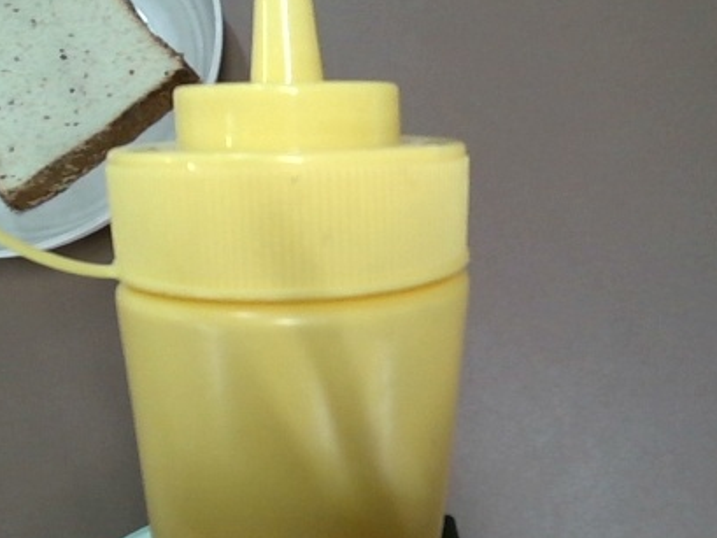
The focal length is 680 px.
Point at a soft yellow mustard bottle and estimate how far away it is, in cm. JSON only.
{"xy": [290, 239], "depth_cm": 8.9}
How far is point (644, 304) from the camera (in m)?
0.282
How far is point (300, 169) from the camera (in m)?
0.087
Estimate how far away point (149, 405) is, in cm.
10.2
